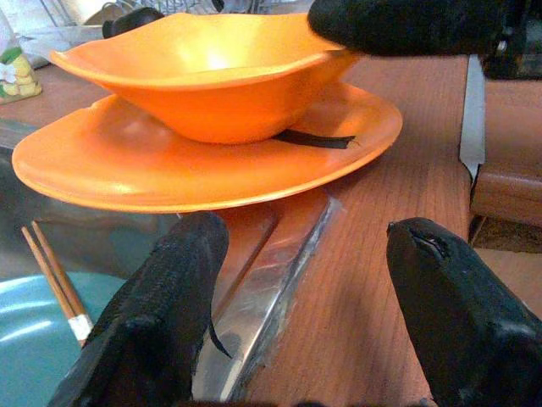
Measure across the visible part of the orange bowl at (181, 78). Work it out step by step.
Actual size ≈ 12.1 cm
Edge pixels: (85, 78), (337, 78)
Apparent size = 337 − 85 = 252 px
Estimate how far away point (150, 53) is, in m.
0.26
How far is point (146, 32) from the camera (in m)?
0.27
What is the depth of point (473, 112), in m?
0.26
